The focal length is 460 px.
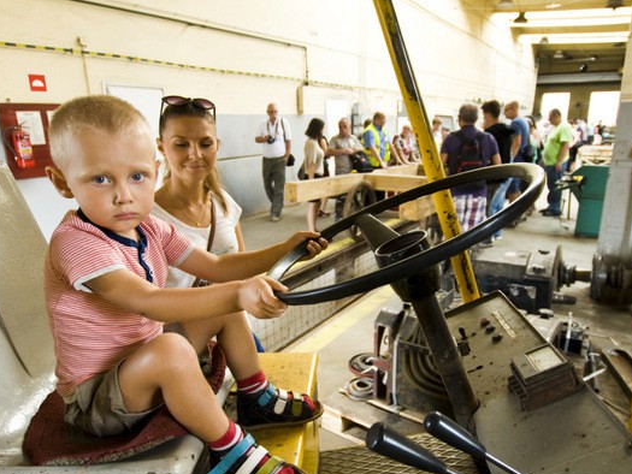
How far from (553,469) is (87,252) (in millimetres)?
1146

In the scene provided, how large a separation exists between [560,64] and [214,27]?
26.5 meters

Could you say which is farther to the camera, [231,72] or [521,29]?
[521,29]

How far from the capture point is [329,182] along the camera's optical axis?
416 cm

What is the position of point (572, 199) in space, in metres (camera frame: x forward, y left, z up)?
(9.27, -5.31, 0.77)

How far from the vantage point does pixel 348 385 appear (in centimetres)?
249

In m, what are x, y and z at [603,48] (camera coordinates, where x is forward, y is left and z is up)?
(23.18, -14.67, 9.54)

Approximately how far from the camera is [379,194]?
5.88 m

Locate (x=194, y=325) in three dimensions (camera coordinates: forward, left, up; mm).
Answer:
(1362, 353, -262)

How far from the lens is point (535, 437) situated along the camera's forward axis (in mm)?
1049

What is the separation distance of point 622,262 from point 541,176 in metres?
4.14

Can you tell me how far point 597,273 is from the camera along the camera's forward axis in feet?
12.7

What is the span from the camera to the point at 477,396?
1.29 m

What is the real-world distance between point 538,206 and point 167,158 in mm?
8800

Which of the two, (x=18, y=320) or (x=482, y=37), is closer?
(x=18, y=320)

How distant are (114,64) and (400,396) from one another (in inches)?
168

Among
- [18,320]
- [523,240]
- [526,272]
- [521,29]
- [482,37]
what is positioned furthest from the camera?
[521,29]

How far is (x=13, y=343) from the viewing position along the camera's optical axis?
4.44 feet

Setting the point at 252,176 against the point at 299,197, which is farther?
the point at 252,176

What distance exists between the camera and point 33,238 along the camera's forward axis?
1.51 m

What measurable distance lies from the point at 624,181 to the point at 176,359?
4734mm

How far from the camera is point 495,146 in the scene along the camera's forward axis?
471cm

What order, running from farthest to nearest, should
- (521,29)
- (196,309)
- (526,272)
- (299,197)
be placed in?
(521,29), (299,197), (526,272), (196,309)
